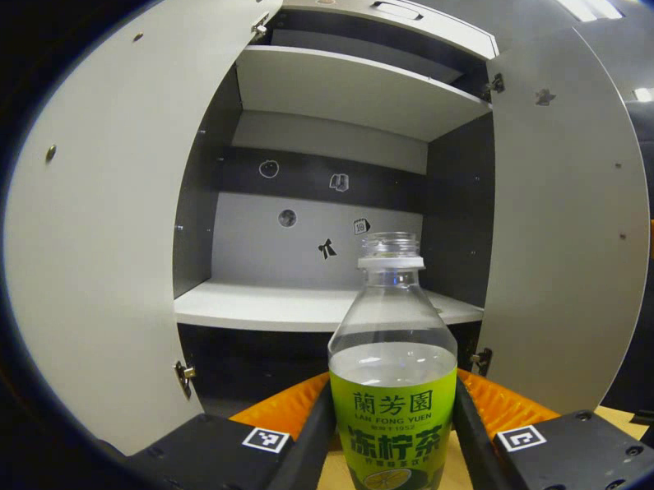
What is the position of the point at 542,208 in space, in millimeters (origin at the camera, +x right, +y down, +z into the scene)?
(292, -61, 270)

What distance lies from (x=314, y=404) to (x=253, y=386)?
41.6 centimetres

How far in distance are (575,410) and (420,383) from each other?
328 mm

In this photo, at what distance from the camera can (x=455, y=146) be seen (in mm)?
502

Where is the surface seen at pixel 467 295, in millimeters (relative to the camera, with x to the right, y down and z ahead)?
(256, 109, 427)

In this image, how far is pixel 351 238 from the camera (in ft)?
1.984

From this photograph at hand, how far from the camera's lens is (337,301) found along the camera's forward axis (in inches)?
17.56

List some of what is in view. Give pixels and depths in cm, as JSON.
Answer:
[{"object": "cabinet", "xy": [327, 196], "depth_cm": 58.8}]

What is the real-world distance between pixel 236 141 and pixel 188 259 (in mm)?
328

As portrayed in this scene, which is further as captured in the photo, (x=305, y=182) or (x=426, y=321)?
(x=305, y=182)

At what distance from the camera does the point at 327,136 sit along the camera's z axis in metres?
0.580

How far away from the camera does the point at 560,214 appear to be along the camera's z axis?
23.9 centimetres

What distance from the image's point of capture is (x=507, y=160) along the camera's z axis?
33.9 centimetres

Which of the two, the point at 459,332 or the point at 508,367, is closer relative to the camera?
the point at 508,367

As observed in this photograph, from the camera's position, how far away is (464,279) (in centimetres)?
44.3

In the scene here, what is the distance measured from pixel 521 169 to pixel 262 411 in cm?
44.7

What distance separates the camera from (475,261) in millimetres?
414

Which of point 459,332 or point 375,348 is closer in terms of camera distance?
point 375,348
